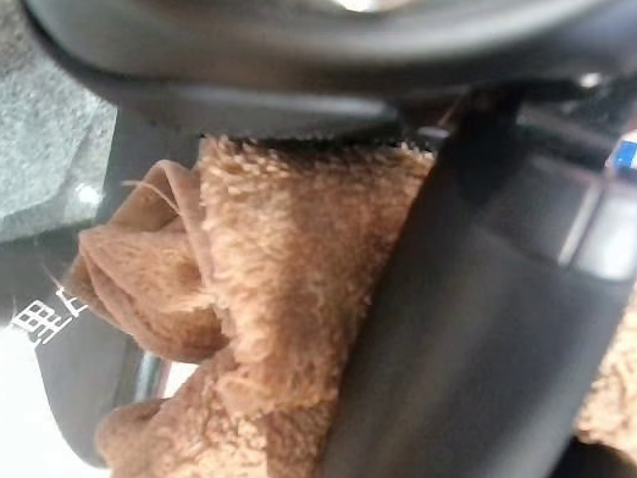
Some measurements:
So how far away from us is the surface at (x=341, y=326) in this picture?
6.8 centimeters
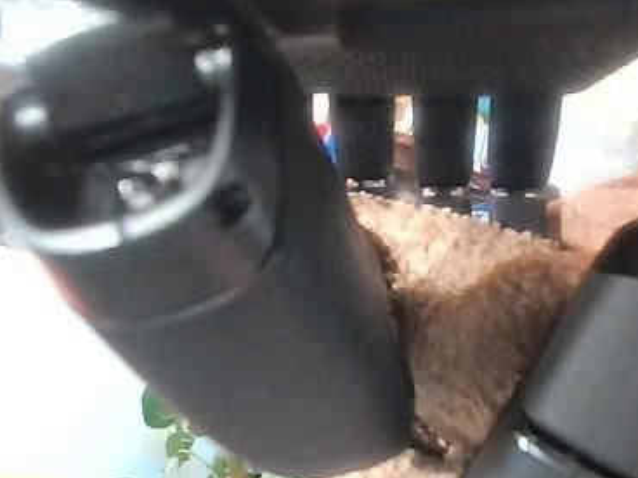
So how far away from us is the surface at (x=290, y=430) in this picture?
8.7 centimeters
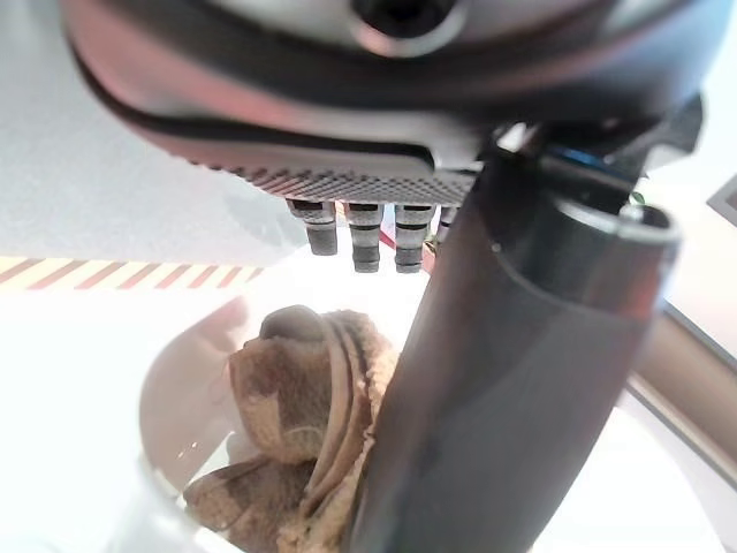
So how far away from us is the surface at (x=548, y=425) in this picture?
6.8 centimeters
